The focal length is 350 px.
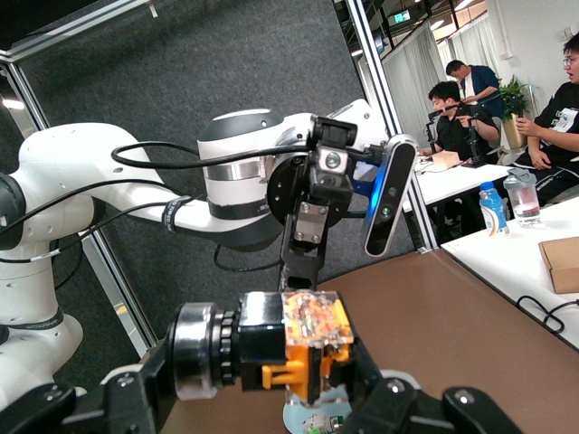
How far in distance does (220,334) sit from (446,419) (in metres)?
0.076

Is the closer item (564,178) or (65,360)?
(65,360)

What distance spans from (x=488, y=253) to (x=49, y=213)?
1.167 metres

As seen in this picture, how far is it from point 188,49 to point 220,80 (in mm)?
154

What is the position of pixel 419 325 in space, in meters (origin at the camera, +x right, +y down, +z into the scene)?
(0.331, 0.279, 0.906)

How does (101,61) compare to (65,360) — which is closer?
(65,360)

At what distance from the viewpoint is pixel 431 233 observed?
4.236ft

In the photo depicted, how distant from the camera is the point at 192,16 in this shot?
1237mm

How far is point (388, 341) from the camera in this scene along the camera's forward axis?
2.922 ft

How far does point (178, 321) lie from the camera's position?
5.02 inches

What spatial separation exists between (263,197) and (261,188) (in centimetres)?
1.1

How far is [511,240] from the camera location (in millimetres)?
1140

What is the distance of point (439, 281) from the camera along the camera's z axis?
42.22 inches

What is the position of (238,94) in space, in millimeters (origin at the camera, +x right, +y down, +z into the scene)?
(-196, -458, 1285)

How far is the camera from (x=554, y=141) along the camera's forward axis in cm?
219.3

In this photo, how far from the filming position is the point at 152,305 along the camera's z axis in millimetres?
1448

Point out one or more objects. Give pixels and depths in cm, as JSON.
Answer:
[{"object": "orange switch", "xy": [289, 353], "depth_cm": 12.2}]
